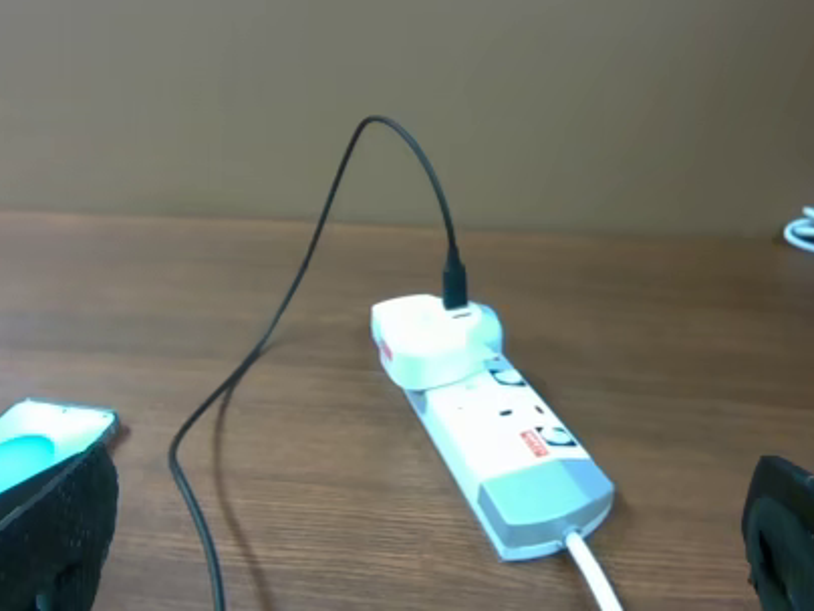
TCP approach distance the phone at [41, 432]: 21.3cm.
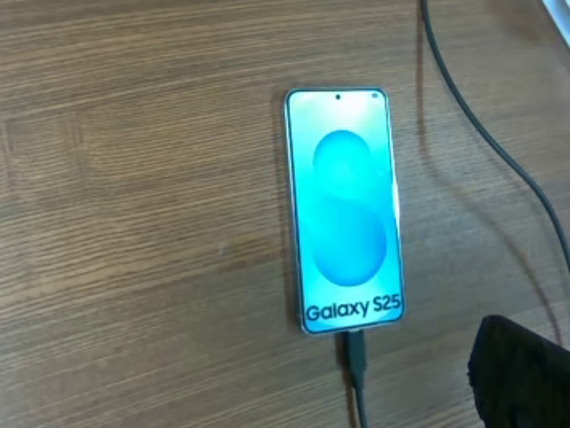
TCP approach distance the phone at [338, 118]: 23.1cm.
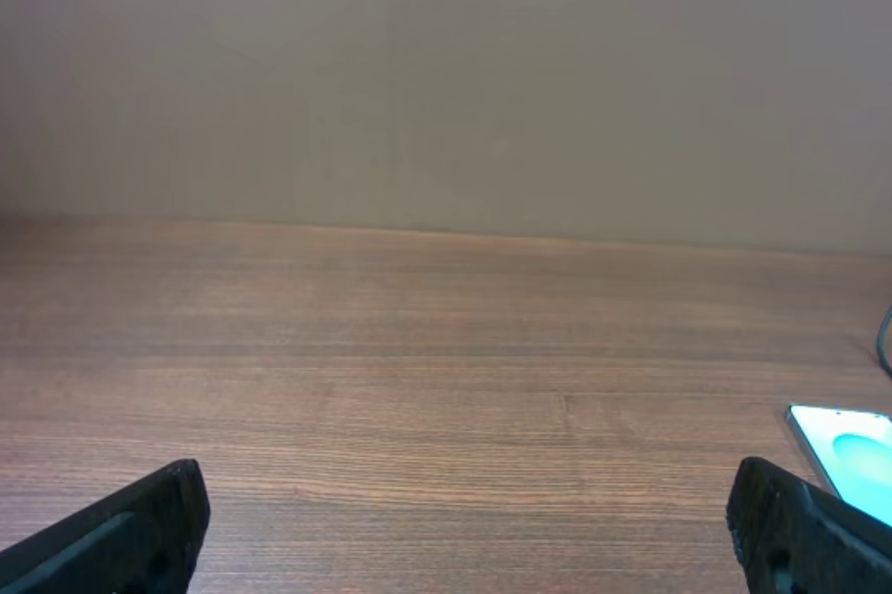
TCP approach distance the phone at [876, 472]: 17.9cm.
